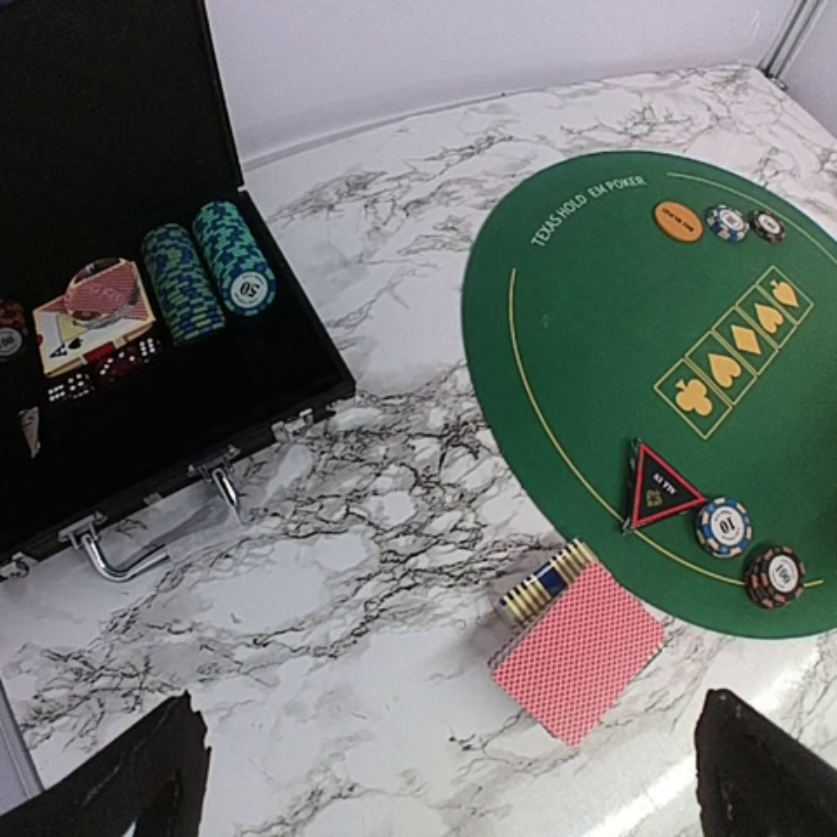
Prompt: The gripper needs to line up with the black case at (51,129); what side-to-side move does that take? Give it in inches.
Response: 10.6 in left

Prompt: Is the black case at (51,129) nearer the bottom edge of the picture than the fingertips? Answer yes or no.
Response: No

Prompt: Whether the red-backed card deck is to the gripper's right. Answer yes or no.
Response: Yes

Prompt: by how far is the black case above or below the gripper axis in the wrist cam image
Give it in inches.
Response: 5.8 in up

